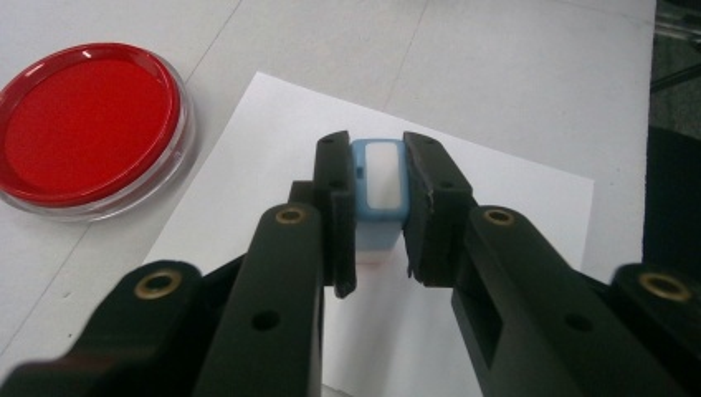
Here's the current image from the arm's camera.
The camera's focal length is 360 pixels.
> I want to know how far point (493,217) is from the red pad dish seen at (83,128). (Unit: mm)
about 154mm
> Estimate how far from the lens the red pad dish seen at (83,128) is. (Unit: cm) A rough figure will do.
about 14cm
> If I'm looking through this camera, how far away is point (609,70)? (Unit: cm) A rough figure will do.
about 16cm
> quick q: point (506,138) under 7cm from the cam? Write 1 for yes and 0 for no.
0
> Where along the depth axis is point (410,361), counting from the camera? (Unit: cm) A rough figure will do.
about 12cm
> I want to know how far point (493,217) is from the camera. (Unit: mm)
about 81mm
